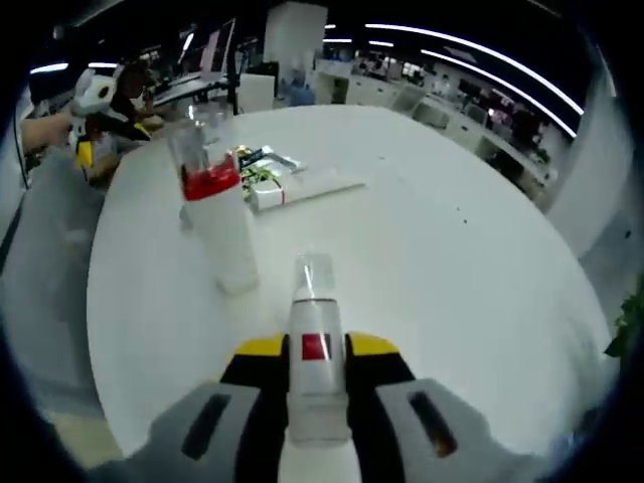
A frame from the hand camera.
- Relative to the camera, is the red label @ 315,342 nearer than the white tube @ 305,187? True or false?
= True.
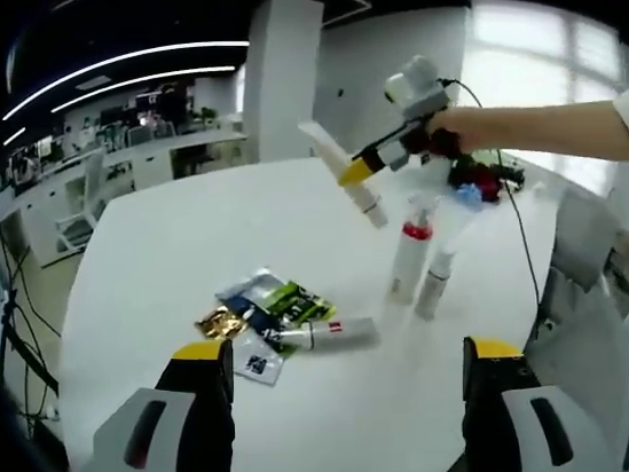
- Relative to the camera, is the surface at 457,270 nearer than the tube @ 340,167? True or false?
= False.
